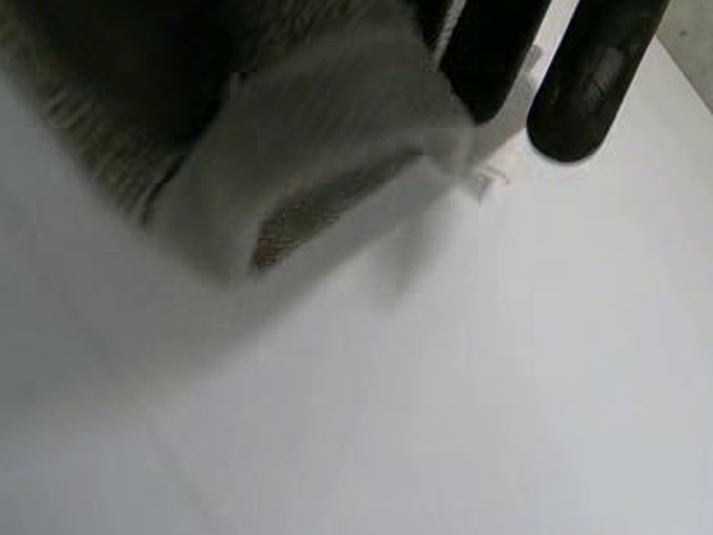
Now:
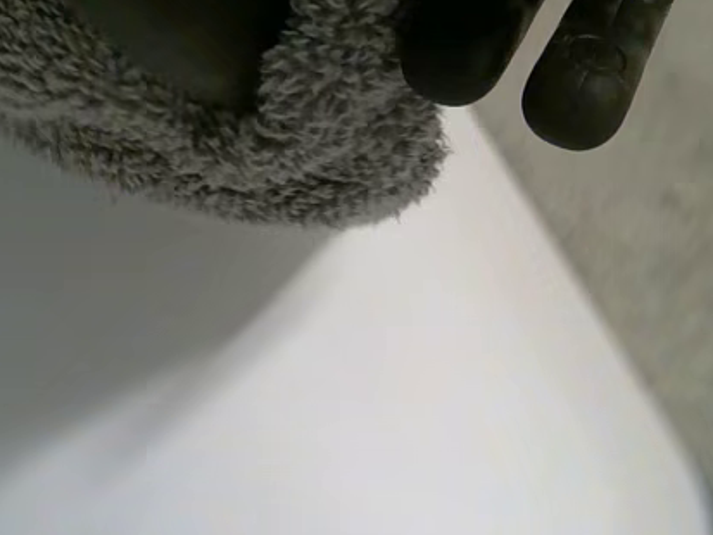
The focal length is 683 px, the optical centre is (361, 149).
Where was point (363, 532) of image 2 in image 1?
[486, 215]
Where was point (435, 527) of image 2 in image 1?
[566, 236]
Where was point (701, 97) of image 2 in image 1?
out of view
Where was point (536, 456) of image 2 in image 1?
[667, 212]
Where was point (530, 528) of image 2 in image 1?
[669, 270]
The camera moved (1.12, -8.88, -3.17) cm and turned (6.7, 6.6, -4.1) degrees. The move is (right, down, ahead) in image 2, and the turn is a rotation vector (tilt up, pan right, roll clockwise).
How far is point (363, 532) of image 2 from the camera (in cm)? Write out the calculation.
In image 1: (486, 215)
Lens distortion: small
With the camera's turn undone = (486, 215) rotated by (-6.7, -6.6, 4.1) degrees = (400, 301)
Shift in y = 301 − 532 = -231 px
Pixels from centre = 301 − 149 = 152 px
Depth = (focal length × move down − pixels from centre × move ahead) ÷ shift = (683 × (-8.88) − 152 × (-3.17)) ÷ (-231) = (-6065.04 − (-481.84)) ÷ (-231) = -5583.2 ÷ (-231) = 24.2 cm
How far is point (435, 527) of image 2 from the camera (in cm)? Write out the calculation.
In image 1: (566, 236)
Lens distortion: small
With the camera's turn undone = (566, 236) rotated by (-6.7, -6.6, 4.1) degrees = (477, 327)
Shift in y = 327 − 527 = -200 px
Pixels from centre = 327 − 149 = 178 px
Depth = (focal length × move down − pixels from centre × move ahead) ÷ shift = (683 × (-8.88) − 178 × (-3.17)) ÷ (-200) = (-6065.04 − (-564.26)) ÷ (-200) = -5500.78 ÷ (-200) = 27.5 cm
